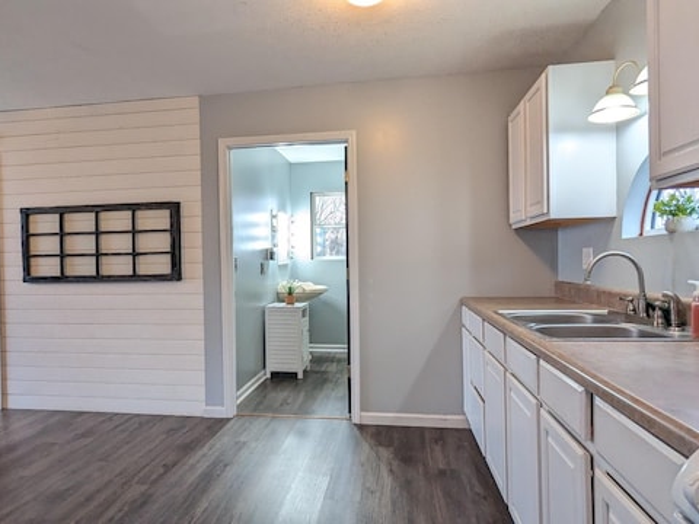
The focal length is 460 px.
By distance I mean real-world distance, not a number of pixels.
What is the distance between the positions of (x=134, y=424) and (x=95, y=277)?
3.84 feet

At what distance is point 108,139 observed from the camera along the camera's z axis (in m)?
3.49

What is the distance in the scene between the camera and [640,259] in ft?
7.03

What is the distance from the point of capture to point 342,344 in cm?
571

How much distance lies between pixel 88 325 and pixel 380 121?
9.02 ft

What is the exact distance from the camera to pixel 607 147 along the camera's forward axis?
2294 mm

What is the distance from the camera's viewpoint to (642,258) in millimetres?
2119

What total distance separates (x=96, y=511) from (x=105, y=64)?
8.38ft

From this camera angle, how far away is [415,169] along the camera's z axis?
10.6ft

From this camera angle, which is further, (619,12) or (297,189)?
(297,189)

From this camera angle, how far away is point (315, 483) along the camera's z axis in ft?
7.99

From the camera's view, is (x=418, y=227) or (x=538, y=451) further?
(x=418, y=227)

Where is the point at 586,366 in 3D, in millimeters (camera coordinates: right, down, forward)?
(608, 269, 1222)

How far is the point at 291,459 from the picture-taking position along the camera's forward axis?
107 inches

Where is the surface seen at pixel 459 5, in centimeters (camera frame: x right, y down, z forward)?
(54, -126, 230)

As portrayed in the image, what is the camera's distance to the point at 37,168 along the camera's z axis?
357 cm

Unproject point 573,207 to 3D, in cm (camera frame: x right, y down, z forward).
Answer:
(109, -27, 232)

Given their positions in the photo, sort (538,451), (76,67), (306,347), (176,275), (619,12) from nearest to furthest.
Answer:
(538,451), (619,12), (76,67), (176,275), (306,347)

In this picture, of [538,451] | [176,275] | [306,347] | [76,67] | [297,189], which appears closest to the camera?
[538,451]

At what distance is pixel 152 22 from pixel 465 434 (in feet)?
10.2

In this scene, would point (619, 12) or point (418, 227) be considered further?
point (418, 227)

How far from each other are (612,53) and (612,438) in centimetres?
204

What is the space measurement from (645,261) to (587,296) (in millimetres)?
571
